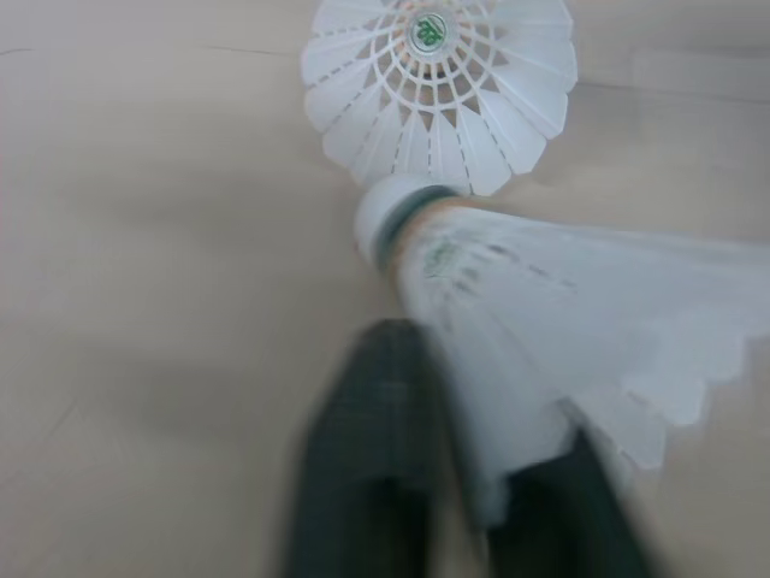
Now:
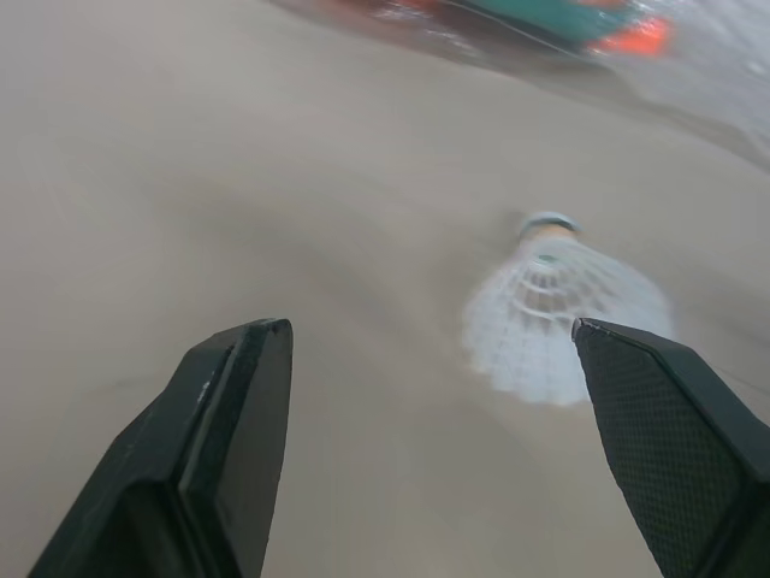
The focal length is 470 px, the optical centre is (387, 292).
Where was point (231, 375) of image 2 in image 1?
on the gripper
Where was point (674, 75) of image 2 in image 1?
out of view
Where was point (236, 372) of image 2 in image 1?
on the gripper
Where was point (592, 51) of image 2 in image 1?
out of view
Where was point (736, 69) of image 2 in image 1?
out of view
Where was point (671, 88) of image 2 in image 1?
out of view
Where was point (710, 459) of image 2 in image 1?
on the gripper
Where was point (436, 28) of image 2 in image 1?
out of view
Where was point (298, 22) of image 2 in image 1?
out of view
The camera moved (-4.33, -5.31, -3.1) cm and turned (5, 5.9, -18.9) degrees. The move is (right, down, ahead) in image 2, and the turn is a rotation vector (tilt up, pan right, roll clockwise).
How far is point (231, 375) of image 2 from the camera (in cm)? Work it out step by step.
In image 1: it moves with the camera, so can't triangulate
Estimated depth ≈ 6.8 cm
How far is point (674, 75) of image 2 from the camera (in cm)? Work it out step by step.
In image 1: out of view, so can't triangulate
Estimated depth ≈ 28.9 cm
